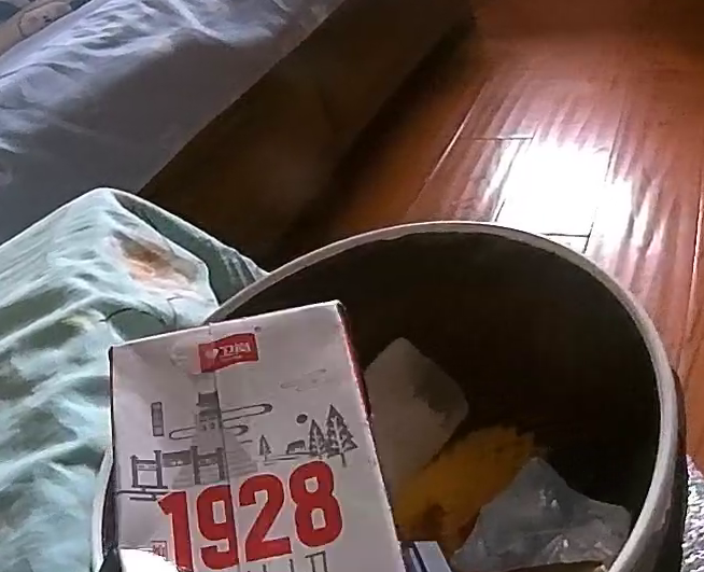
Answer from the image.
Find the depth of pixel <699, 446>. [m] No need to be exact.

0.62 metres.

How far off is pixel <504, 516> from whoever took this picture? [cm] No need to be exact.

19 centimetres.

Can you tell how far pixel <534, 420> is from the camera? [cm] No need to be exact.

26 centimetres.

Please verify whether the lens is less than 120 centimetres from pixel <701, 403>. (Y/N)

Y.

